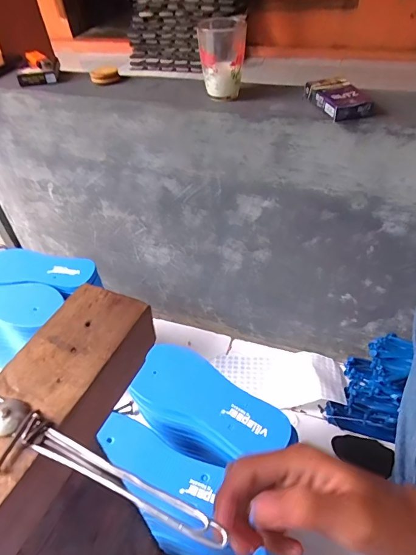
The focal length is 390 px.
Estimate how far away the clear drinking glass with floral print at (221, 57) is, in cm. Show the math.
Edges: (221, 16), (221, 99)
Actual size ≈ 12.2 cm
Apparent size = 99 - 16 = 83 px
Depth = focal length * actual size / apparent size = 390 * 12.2 / 83 = 57.3 cm
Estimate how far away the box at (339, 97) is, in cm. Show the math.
Edges: (313, 80), (362, 118)
Actual size ≈ 8.4 cm
Apparent size = sqrt((362 - 313)^2 + (118 - 80)^2) = 62 px
Depth = focal length * actual size / apparent size = 390 * 8.4 / 62 = 52.8 cm
